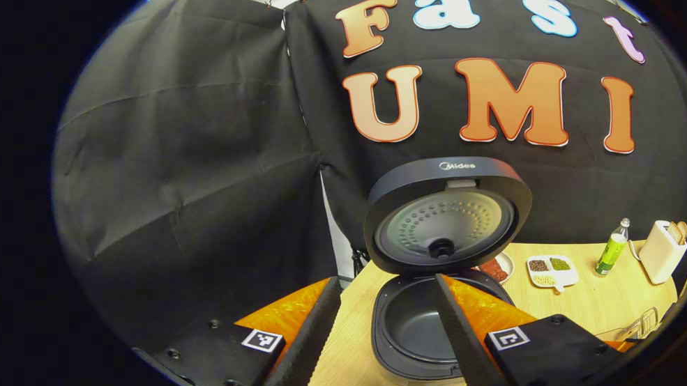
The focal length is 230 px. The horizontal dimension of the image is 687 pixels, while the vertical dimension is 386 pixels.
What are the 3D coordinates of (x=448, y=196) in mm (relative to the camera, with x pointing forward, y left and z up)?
(239, -122, -5)

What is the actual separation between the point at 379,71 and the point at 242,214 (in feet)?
2.428

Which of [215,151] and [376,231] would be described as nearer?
[376,231]

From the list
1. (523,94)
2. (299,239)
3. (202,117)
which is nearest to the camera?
(523,94)

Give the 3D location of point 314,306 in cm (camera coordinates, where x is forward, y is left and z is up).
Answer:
(10.7, 1.8, -7.0)

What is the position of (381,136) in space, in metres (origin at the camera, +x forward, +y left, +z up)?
(0.812, -0.142, 0.242)

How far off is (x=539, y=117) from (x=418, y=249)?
0.561 m

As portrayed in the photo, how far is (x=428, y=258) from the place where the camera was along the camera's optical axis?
0.338m

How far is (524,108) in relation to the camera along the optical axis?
1.434 feet

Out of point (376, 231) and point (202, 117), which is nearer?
point (376, 231)

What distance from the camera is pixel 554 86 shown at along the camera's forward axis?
33.9cm

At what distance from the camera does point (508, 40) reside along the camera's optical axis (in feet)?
1.204

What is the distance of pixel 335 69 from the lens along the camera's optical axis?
809 mm

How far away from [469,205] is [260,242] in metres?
0.721

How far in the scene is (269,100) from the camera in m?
0.807

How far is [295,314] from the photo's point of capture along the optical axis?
0.098 metres

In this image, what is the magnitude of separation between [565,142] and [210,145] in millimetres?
1080

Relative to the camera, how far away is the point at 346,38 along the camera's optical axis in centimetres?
71.1

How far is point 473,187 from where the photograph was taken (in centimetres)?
20.0

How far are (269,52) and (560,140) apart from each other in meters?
1.184

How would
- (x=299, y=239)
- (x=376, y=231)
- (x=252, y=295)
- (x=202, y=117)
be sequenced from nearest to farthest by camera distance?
(x=376, y=231) < (x=202, y=117) < (x=252, y=295) < (x=299, y=239)

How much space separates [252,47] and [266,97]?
28.8 cm
